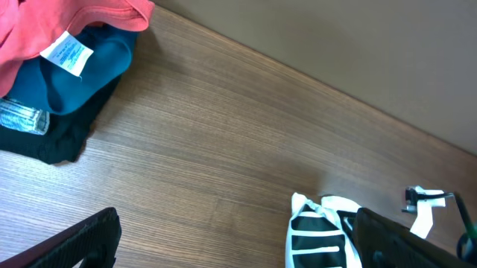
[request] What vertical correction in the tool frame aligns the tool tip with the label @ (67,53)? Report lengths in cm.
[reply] up 4 cm
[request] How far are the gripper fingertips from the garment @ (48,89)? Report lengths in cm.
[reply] 27 cm
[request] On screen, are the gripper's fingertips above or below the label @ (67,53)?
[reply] below
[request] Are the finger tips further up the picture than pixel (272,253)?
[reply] yes
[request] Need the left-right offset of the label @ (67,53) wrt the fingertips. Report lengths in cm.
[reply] left 18 cm
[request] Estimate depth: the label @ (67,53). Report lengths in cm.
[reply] 25 cm
